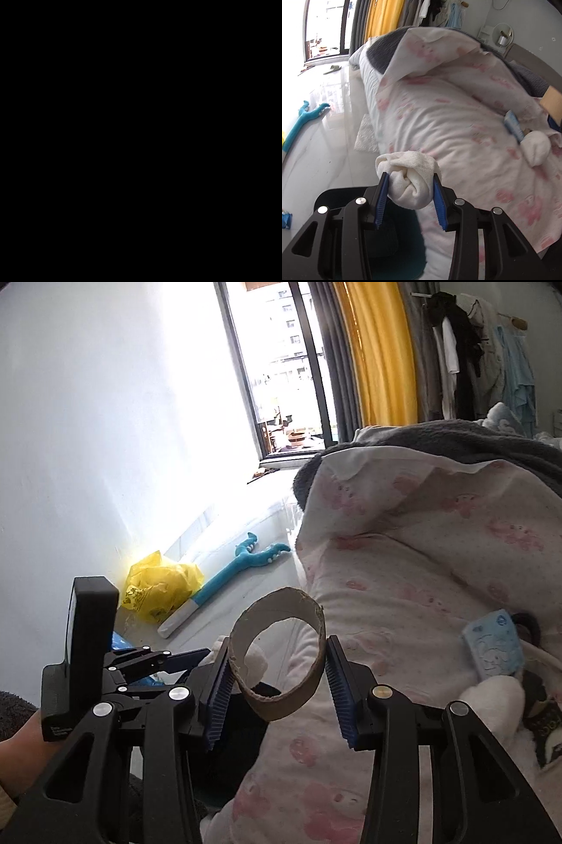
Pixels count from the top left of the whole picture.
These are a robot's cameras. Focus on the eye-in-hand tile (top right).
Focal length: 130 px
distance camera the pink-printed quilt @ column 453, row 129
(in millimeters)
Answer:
~202 millimeters
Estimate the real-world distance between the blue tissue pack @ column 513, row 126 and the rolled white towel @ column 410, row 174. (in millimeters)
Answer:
~243 millimeters
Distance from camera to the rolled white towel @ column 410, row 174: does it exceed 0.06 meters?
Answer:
Yes
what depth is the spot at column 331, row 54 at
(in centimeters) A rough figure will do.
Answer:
~148 centimeters
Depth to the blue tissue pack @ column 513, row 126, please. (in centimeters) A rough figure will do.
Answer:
~23 centimeters
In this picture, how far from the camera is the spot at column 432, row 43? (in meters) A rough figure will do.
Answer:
~0.22 meters
